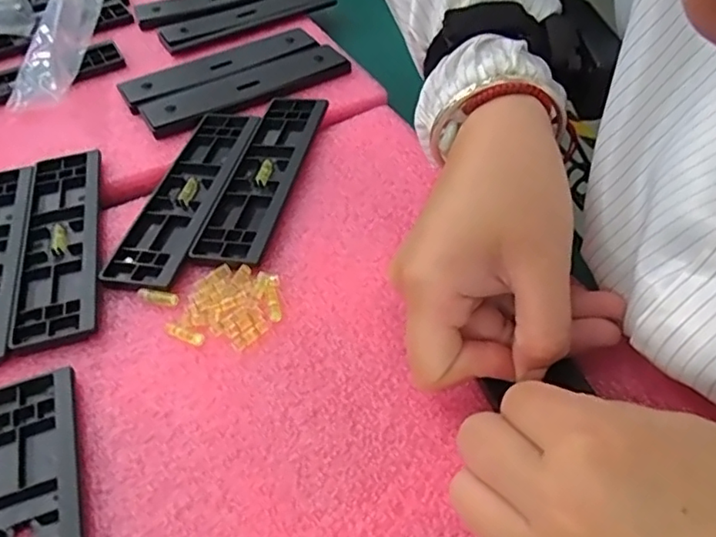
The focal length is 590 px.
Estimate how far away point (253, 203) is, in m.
0.38
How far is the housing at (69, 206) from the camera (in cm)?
34.7
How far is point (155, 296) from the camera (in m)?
0.31
